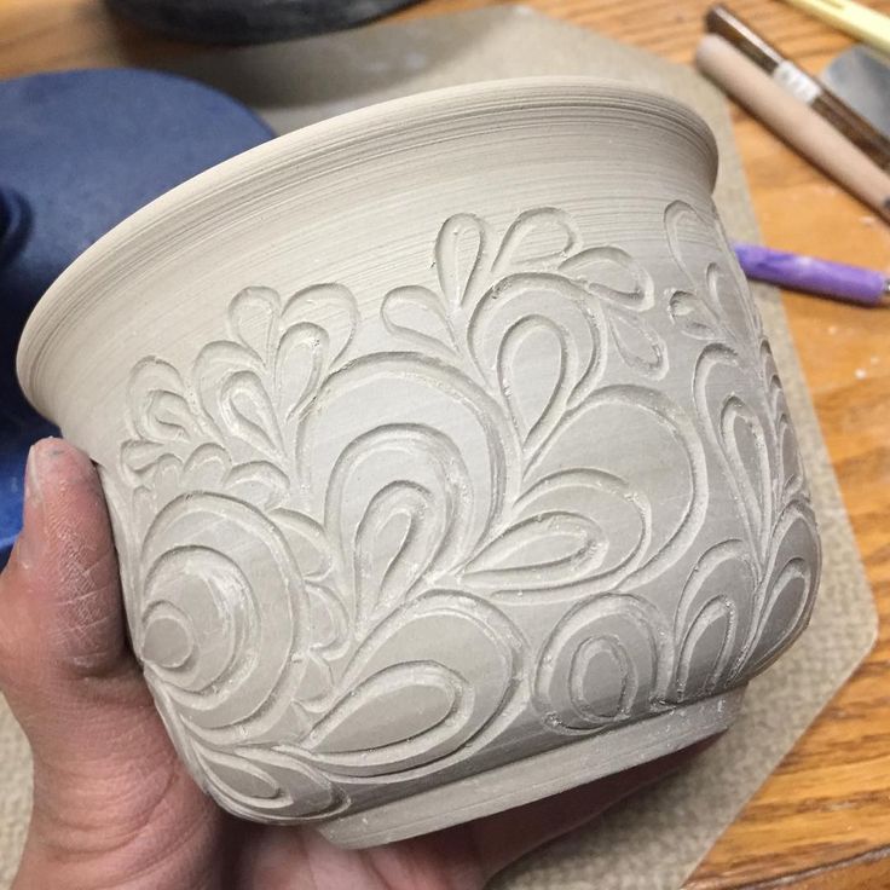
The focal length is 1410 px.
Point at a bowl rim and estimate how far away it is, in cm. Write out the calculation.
Location: (316, 144)
Edge pixels: (21, 337), (669, 96)
Apparent span = √((669 − 21)² + (337 − 96)²) = 691 px
Actual span ≈ 11.1 cm
Depth = focal length × actual span / apparent span = 1410 × 11.1 / 691 = 22.6 cm
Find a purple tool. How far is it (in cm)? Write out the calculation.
Location: (813, 275)
Edge pixels: (735, 254), (889, 293)
Apparent span = √((889 − 735)² + (293 − 254)²) = 159 px
Actual span ≈ 4.4 cm
Depth = focal length × actual span / apparent span = 1410 × 4.4 / 159 = 39.0 cm
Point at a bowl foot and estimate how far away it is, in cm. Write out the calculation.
Location: (539, 775)
Edge pixels: (333, 841), (739, 706)
Apparent span = √((739 − 333)² + (841 − 706)²) = 428 px
Actual span ≈ 7.3 cm
Depth = focal length × actual span / apparent span = 1410 × 7.3 / 428 = 24.0 cm
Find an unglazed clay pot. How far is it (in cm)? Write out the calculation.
Location: (437, 454)
Edge pixels: (425, 97), (449, 822)
Apparent span = √((449 − 425)² + (822 − 97)²) = 725 px
Actual span ≈ 11.6 cm
Depth = focal length × actual span / apparent span = 1410 × 11.6 / 725 = 22.6 cm
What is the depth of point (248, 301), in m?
0.226
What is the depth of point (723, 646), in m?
0.234
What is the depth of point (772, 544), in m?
0.238
